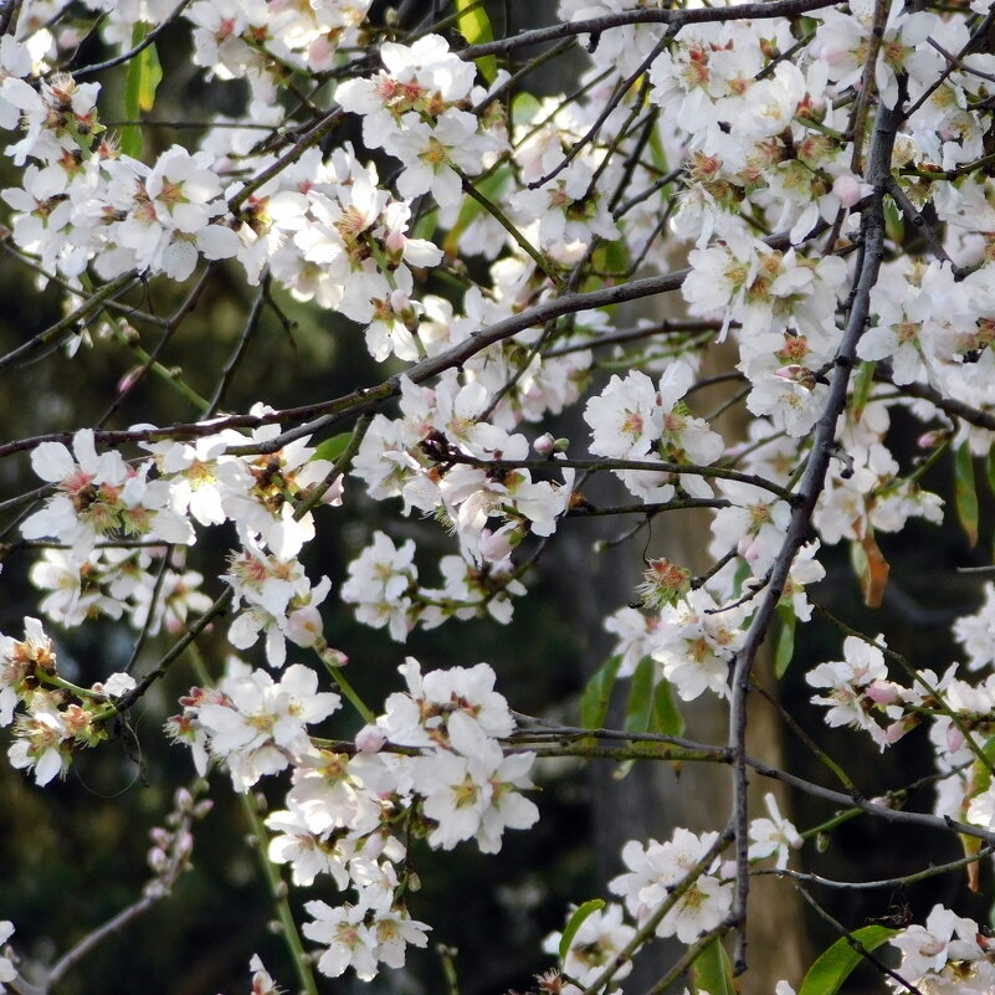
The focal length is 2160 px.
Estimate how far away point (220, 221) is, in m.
0.742
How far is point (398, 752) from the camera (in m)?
0.643
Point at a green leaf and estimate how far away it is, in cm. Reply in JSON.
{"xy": [976, 793], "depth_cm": 83.8}
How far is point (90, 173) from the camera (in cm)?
77.7
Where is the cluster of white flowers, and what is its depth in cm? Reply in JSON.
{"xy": [367, 788], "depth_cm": 66.0}
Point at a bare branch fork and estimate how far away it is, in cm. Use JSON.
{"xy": [808, 486], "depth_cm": 66.4}
